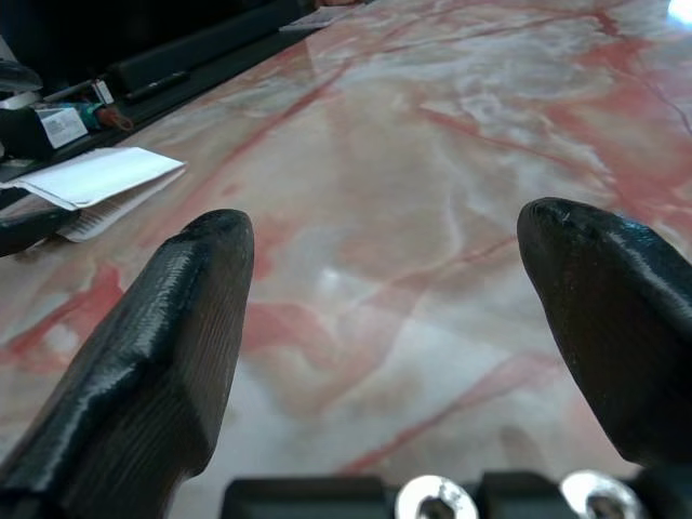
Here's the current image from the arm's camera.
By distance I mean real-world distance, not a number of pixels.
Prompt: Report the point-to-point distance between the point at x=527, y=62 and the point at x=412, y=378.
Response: 30 centimeters

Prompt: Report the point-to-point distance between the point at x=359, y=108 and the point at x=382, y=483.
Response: 31 centimeters

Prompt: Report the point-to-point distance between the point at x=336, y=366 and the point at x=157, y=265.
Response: 9 centimeters

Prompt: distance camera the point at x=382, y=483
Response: 5 centimeters

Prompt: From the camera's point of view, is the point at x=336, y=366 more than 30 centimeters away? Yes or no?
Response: no

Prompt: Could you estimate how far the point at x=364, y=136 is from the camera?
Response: 29 centimeters

